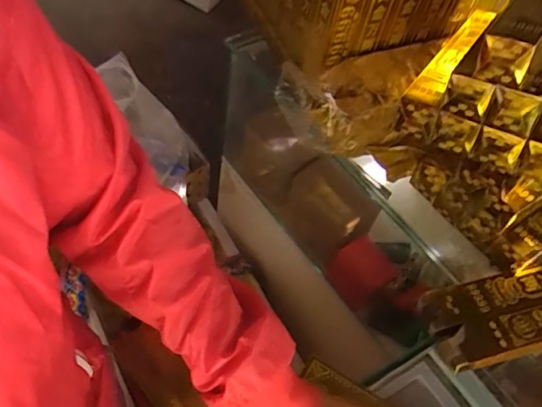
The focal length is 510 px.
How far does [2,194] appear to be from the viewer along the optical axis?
21.0cm

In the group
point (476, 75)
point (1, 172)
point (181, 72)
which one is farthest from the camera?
point (181, 72)

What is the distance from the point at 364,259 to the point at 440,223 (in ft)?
0.724

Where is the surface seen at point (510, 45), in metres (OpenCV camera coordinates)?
(0.202, -0.133, 0.464)

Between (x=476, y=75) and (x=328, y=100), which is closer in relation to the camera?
(x=476, y=75)

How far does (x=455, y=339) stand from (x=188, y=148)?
0.663m

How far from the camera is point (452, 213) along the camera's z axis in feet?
2.131

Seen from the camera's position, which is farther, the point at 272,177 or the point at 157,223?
the point at 272,177

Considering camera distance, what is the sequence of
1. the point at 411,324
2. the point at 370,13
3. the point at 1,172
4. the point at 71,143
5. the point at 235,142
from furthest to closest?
the point at 235,142
the point at 411,324
the point at 370,13
the point at 71,143
the point at 1,172

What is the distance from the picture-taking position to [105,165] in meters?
0.334

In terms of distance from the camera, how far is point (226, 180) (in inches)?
40.41

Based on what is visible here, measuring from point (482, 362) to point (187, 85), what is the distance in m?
1.991

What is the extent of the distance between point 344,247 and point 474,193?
0.891ft

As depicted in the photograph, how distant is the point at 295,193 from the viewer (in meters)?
1.239

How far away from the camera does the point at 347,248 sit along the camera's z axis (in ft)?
2.739

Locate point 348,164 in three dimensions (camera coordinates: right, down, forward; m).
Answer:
(0.102, -0.050, 0.698)

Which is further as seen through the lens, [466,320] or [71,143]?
[466,320]

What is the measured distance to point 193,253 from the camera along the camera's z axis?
394 mm

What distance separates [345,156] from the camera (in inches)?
27.69

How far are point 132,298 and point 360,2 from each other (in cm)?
44.4

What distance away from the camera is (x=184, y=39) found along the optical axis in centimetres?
225.8

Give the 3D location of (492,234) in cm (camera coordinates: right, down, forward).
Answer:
(25.9, 3.9, 61.8)

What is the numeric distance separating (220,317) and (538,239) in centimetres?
40.6
